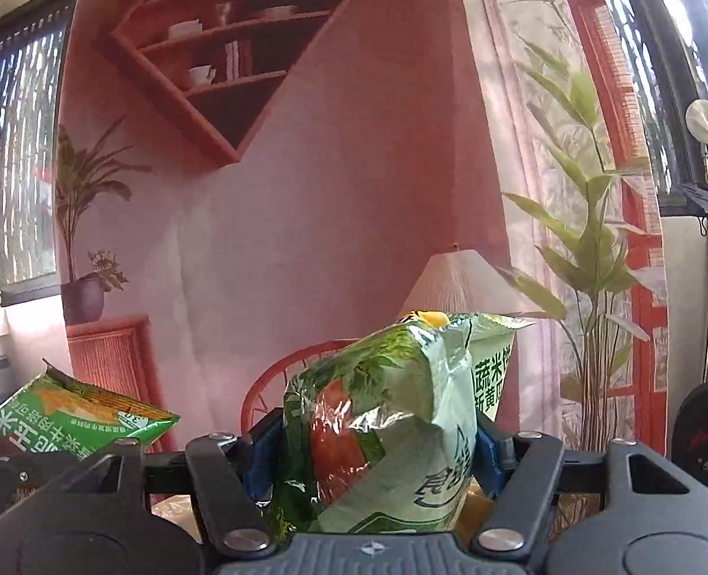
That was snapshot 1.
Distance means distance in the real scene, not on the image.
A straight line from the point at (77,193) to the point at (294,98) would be 43.3 centimeters long.
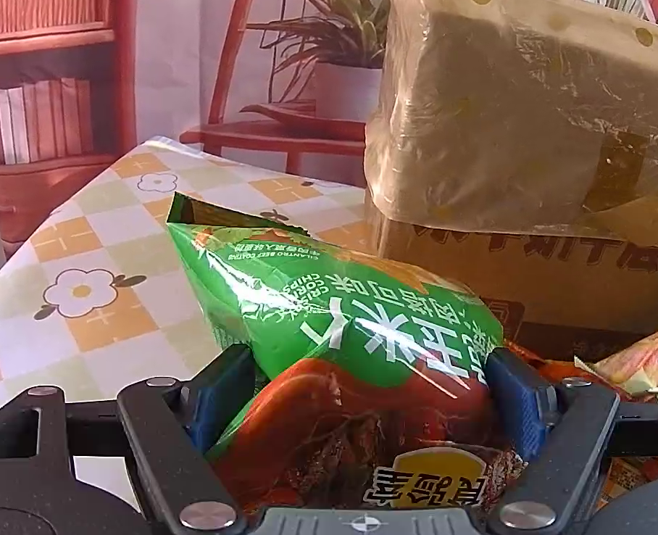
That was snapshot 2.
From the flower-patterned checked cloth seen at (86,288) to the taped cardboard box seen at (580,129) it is 32.5 centimeters.
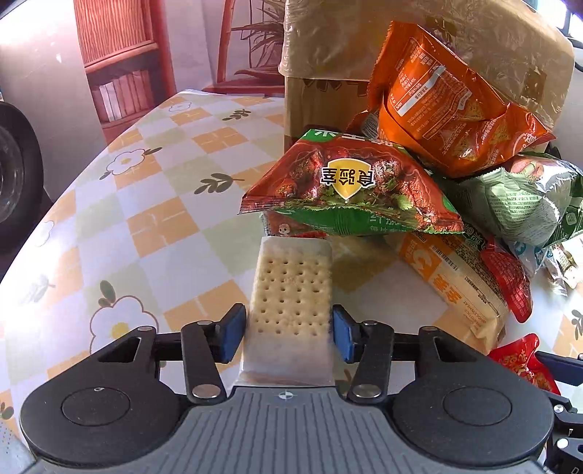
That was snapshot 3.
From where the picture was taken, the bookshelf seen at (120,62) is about 40.7 centimeters away.
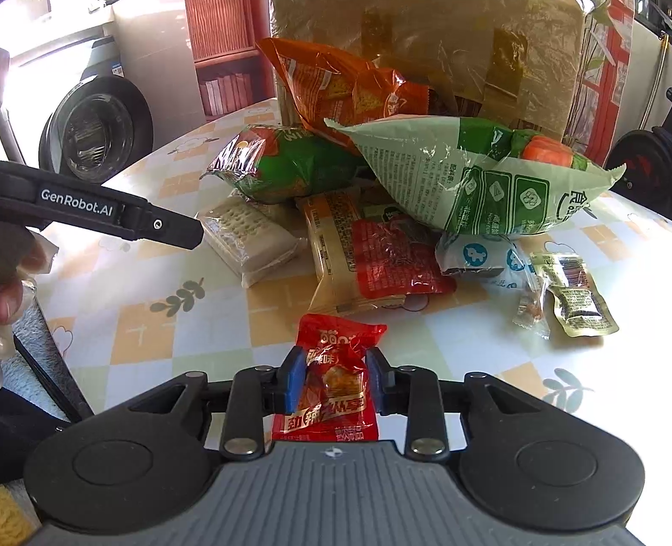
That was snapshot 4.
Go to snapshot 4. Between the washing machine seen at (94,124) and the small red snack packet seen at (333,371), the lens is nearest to the small red snack packet.
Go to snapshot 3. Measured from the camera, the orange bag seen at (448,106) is 11.1 centimeters away.
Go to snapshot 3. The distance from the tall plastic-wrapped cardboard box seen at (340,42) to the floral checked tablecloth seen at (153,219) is 21.2 centimeters.
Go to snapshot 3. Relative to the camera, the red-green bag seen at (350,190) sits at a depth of 12.8 centimeters.
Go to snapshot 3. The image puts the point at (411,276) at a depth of 17.3 centimeters.
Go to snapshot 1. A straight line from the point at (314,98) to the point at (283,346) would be 42.2 centimeters long.
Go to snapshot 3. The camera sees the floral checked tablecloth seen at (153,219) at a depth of 21.8 centimeters.
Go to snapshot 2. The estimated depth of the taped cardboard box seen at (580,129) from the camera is 24.9 centimeters.
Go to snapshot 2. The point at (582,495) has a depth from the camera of 6.5 centimeters.
